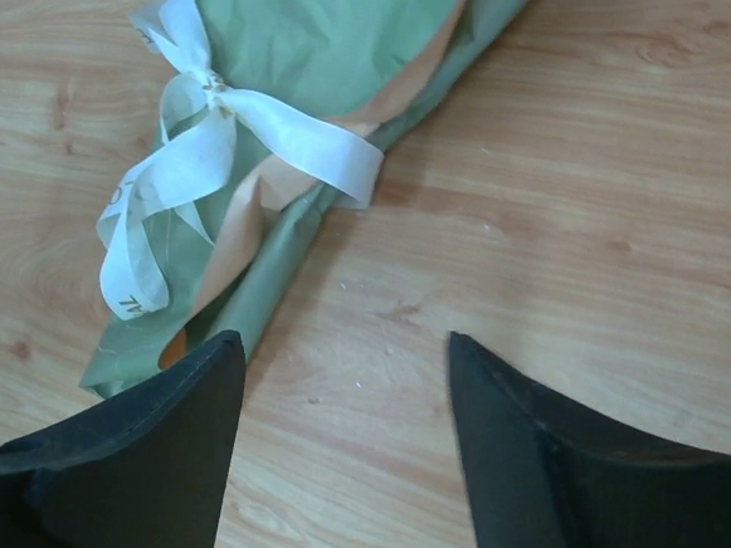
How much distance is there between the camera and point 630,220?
261 millimetres

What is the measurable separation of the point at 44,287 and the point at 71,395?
76 mm

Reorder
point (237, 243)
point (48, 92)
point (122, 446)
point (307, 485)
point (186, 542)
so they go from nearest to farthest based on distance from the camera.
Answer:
point (122, 446) < point (186, 542) < point (237, 243) < point (307, 485) < point (48, 92)

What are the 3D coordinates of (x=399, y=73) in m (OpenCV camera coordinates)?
(0.014, -0.086, 0.232)

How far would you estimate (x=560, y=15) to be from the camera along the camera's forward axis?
0.925 ft

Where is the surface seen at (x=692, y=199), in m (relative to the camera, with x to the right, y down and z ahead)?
(0.153, -0.035, 0.255)

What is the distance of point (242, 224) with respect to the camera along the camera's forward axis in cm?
24.1

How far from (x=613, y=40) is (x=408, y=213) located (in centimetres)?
13.3

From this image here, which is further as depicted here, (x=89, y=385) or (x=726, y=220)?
(x=89, y=385)

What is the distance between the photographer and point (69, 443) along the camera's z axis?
0.072 meters

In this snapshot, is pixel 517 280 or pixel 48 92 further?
pixel 48 92

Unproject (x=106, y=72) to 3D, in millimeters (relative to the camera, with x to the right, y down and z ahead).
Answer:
(-177, -138, 362)

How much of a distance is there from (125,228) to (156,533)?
0.194m

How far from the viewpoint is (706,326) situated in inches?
9.72

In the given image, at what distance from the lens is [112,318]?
318mm

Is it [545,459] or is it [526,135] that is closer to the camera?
[545,459]

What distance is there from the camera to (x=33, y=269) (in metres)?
0.360

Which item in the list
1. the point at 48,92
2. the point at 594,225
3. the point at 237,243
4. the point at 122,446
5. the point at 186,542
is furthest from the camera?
the point at 48,92

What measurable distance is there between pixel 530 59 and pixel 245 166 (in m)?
0.158

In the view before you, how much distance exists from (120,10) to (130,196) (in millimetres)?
198

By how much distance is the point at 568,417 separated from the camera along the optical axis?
87mm

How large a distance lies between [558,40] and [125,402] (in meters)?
0.275

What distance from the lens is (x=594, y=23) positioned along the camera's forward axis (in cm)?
27.7
